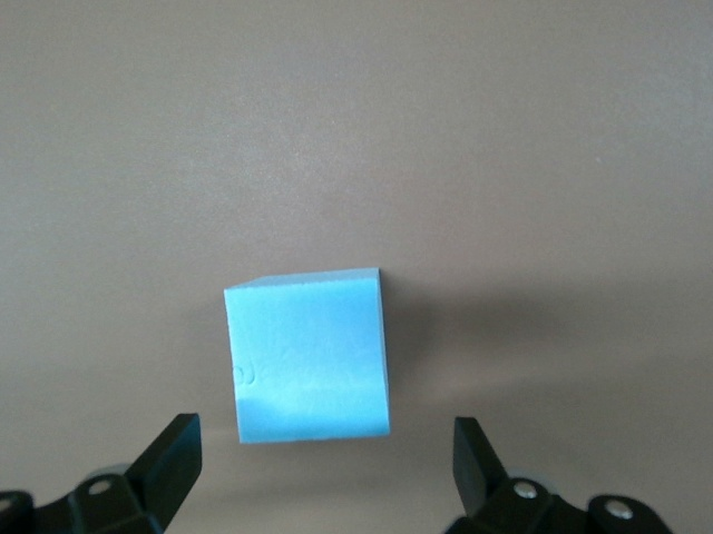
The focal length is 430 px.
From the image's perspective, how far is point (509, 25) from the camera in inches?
8.33

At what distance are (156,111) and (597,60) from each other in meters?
0.224

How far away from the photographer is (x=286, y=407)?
0.532ft

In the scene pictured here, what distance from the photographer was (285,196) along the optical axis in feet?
0.728

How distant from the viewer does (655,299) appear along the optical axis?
8.50 inches

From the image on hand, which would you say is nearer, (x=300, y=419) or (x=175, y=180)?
(x=300, y=419)

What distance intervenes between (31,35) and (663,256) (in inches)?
13.55

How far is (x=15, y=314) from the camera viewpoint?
234 mm

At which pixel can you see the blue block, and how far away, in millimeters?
[309,355], 161 millimeters

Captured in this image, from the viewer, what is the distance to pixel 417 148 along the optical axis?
8.54 inches

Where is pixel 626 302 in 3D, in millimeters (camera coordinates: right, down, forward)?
(136, 17, 217)

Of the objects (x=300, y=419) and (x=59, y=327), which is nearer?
(x=300, y=419)

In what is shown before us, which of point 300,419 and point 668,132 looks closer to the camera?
point 300,419

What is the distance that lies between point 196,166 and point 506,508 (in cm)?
20.4

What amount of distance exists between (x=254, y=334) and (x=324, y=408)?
0.038 metres

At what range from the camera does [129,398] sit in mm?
233

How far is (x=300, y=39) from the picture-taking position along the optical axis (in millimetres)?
217

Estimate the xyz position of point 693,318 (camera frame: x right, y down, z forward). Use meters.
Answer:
(0.169, 0.025, 0.216)
